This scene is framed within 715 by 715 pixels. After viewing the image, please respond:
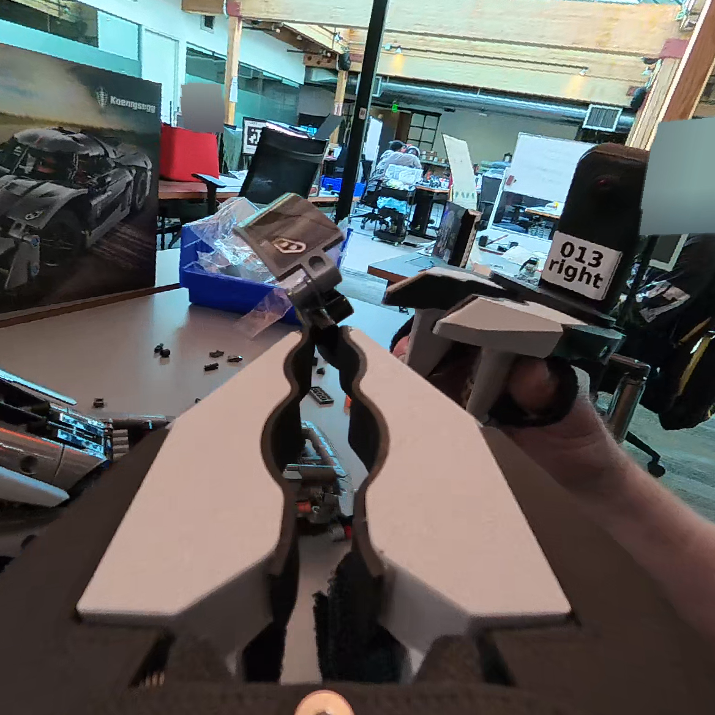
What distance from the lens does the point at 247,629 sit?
68 millimetres

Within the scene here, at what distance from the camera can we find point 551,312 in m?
0.235

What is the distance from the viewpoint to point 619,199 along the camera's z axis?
272 mm

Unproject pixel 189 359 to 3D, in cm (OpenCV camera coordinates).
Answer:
(-18.4, 0.4, 51.9)

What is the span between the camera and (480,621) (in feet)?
0.203

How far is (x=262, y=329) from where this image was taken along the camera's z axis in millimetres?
609

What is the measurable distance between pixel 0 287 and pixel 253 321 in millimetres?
278

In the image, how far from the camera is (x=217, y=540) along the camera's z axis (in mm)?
70

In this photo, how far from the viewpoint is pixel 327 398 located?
1.619ft

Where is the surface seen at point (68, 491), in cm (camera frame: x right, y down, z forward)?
(-14.8, 6.9, 23.8)

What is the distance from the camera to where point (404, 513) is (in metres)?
0.076

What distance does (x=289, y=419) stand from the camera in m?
0.101

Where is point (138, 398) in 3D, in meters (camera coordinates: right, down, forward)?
(-0.198, 0.038, 0.425)

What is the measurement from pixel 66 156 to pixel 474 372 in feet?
1.775
